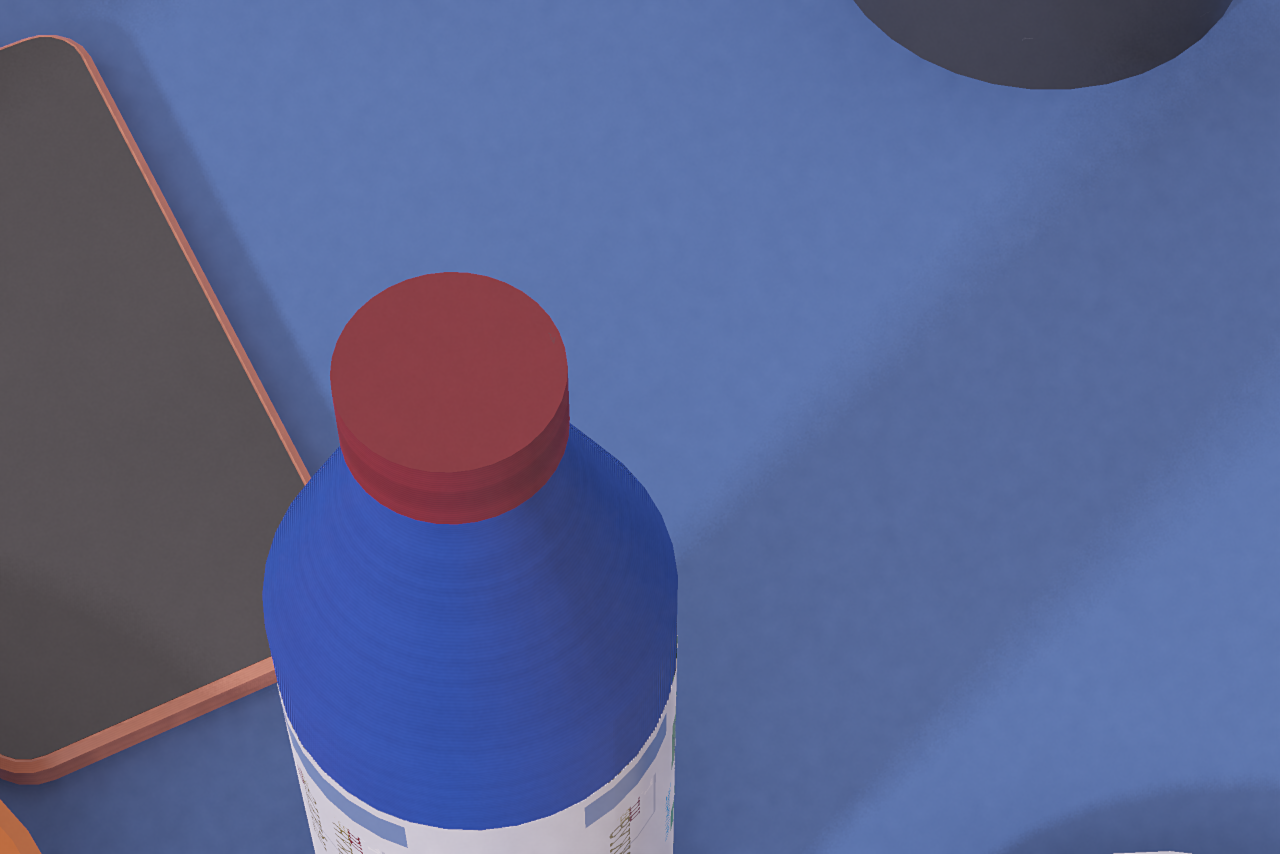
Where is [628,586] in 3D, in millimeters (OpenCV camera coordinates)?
(-2, 22, 421)

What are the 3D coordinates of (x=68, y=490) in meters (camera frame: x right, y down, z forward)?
(-0.109, 0.012, 0.585)

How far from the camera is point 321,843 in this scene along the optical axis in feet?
1.559

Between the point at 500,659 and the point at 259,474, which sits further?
the point at 259,474

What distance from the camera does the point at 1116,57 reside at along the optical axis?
0.639 meters

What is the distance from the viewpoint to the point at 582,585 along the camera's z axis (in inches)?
16.20

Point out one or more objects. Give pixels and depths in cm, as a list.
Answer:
- bottle (472, 598): 40.3 cm

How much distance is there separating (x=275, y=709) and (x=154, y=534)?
0.136 ft

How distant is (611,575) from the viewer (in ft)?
1.367

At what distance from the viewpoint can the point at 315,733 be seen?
431mm

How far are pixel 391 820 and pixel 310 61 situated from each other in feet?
0.826

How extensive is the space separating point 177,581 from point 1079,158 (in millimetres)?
206

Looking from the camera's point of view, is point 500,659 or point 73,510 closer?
point 500,659

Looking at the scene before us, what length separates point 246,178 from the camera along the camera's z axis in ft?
2.079

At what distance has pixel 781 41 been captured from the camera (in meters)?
0.652

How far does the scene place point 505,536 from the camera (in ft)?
1.310

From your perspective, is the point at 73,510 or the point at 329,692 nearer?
the point at 329,692

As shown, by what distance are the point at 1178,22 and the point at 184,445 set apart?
0.223 metres
